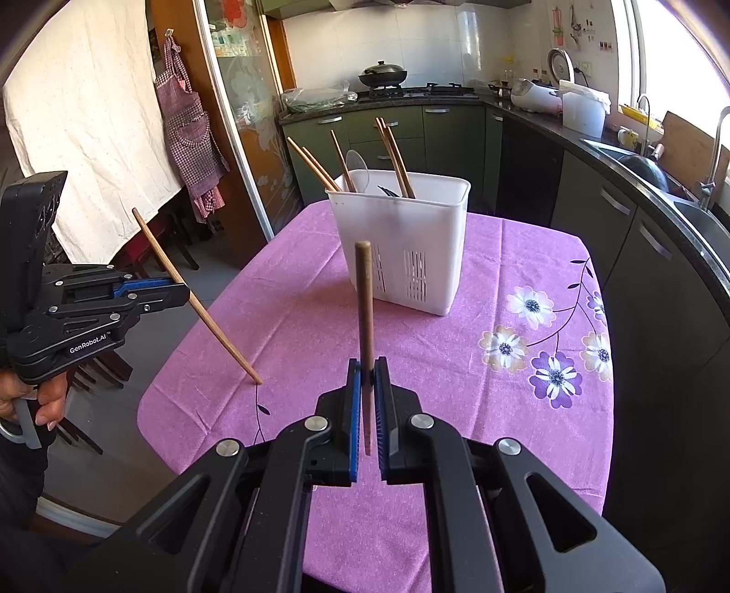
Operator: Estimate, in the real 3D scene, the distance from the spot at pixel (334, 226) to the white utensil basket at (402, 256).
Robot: My estimate is 267mm.
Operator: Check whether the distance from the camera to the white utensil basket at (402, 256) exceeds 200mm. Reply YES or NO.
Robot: YES
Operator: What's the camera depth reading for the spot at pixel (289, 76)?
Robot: Looks like 1553mm.
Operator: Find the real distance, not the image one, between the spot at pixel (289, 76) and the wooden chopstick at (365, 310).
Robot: I get 2288mm.
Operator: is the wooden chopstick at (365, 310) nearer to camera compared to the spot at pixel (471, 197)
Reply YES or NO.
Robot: YES
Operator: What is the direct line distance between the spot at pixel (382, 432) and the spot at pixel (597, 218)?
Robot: It comes to 919mm.
